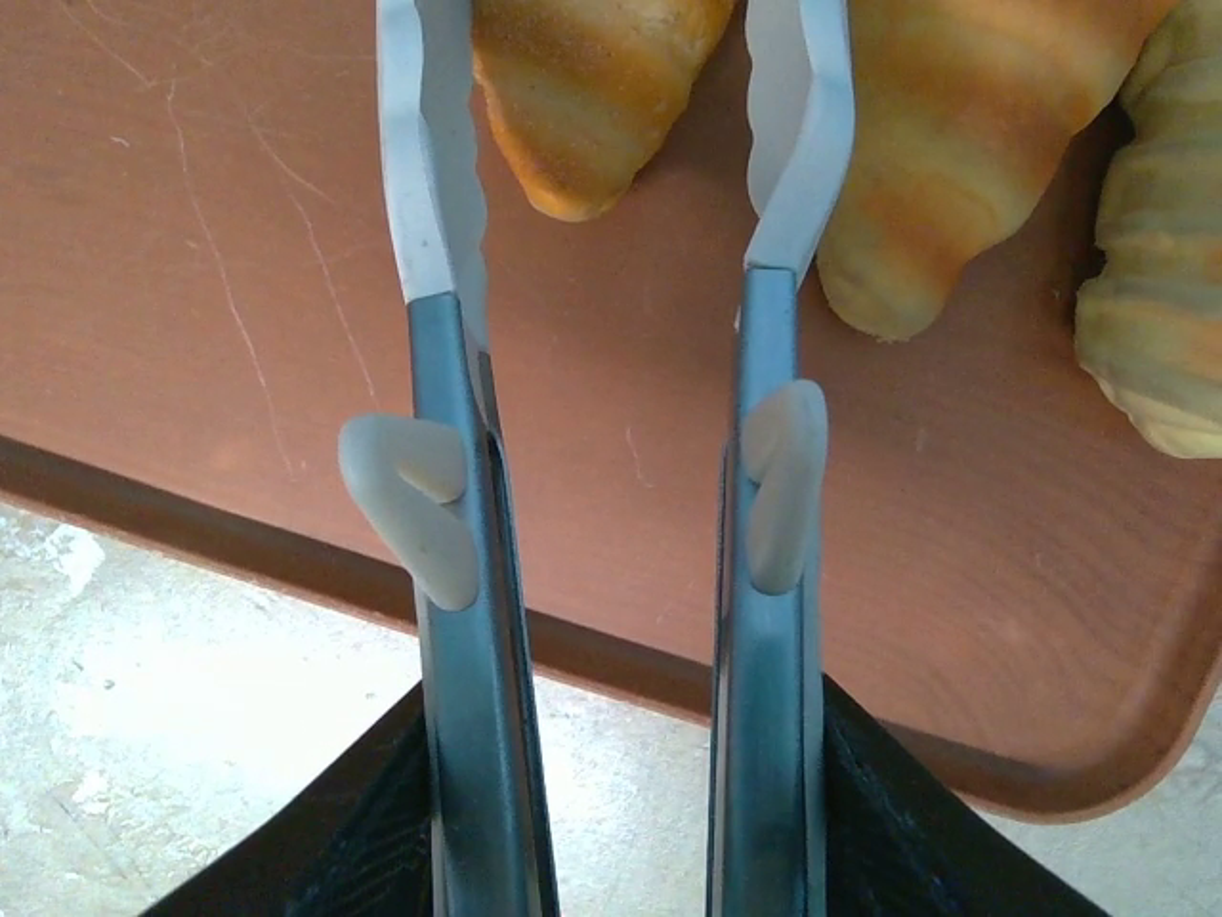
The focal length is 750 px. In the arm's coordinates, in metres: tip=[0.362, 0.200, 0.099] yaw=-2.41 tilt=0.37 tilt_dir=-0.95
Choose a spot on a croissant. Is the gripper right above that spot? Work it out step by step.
Croissant: at (592, 77)
Where the gripper would land: (609, 549)
Gap right in the picture ≈ -0.002 m
Gap up in the picture ≈ 0.097 m
Picture right, in the arm's axes = (cos(yaw), sin(yaw)) = (cos(-2.41), sin(-2.41)) = (-0.744, -0.668)
Picture up, in the arm's axes = (-sin(yaw), cos(yaw)) = (0.668, -0.744)
Move = gap right × picture right + gap up × picture up = -0.002 × (-0.744, -0.668) + 0.097 × (0.668, -0.744) = (0.066, -0.071) m
Target = tip + move = (0.362, 0.200) + (0.066, -0.071) = (0.428, 0.129) m
Length of the move = √(0.066² + (-0.071)²) = 0.097 m
Lined up (within 0.02 m)? 0.097 ≥ 0.02, so no
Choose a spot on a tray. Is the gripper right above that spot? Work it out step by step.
Tray: at (230, 287)
Where the gripper would land: (609, 549)
Gap right in the picture ≈ -0.086 m
Gap up in the picture ≈ 0.063 m
Picture right, in the arm's axes = (cos(yaw), sin(yaw)) = (cos(-2.41), sin(-2.41)) = (-0.744, -0.668)
Picture up, in the arm's axes = (-sin(yaw), cos(yaw)) = (0.668, -0.744)
Move = gap right × picture right + gap up × picture up = -0.086 × (-0.744, -0.668) + 0.063 × (0.668, -0.744) = (0.106, 0.011) m
Target = tip + move = (0.362, 0.200) + (0.106, 0.011) = (0.468, 0.211) m
Length of the move = √(0.106² + 0.011²) = 0.107 m
Lined up (within 0.02 m)? 0.107 ≥ 0.02, so no
